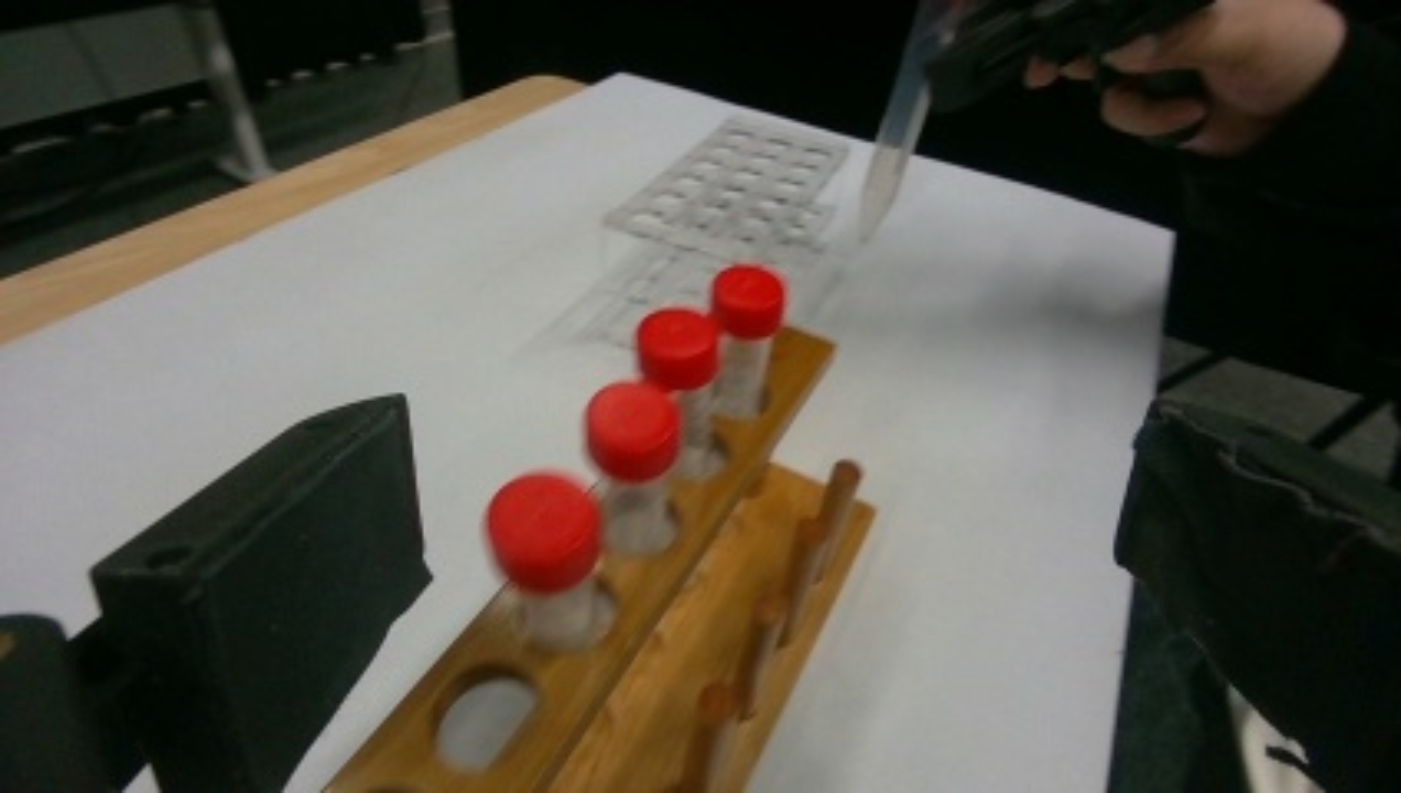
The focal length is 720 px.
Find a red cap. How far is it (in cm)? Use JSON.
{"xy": [629, 417], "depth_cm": 15.1}
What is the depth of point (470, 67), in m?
1.521
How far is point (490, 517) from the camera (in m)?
0.130
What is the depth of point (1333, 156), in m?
0.319
